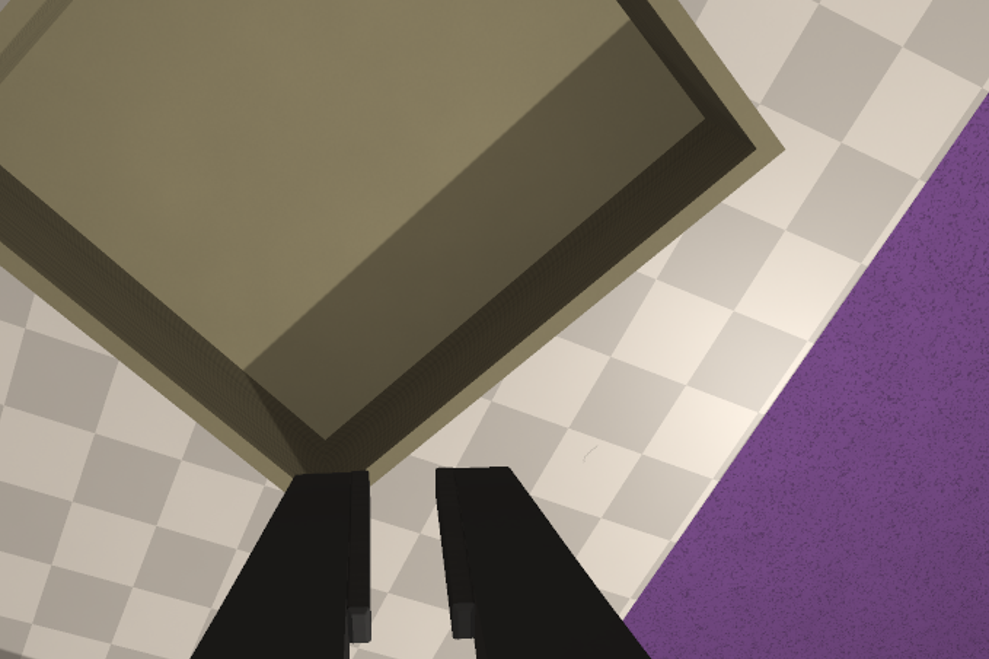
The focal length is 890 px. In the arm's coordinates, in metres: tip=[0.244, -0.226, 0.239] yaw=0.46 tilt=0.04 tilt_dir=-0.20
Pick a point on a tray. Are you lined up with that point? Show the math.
Tray: at (328, 193)
Where the gripper would land: (364, 164)
Error right in the image ≈ -0.011 m
Error up in the image ≈ -0.008 m
Image right, in the arm's axes = (cos(yaw), sin(yaw)) = (cos(0.46), sin(0.46)) = (0.896, 0.444)
Image up, in the arm's axes = (-sin(yaw), cos(yaw)) = (-0.444, 0.896)
Move = error right · image right + error up · image up = -0.011 · (0.896, 0.444) + (-0.008) · (-0.444, 0.896) = (-0.006, -0.012) m
Target = tip + move = (0.244, -0.226) + (-0.006, -0.012) = (0.238, -0.238) m
Distance to move = √((-0.006)² + (-0.012)²) = 0.013 m
Lined up (within 0.02 m)? 0.013 < 0.02, so yes
